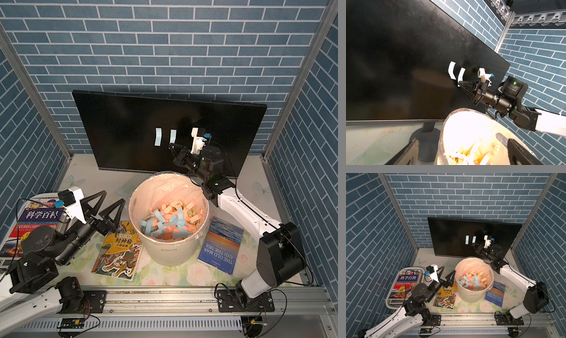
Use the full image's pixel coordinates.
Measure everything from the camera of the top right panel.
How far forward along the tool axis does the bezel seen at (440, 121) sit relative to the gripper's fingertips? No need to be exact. 0.25 m
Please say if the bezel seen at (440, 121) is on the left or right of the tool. Left
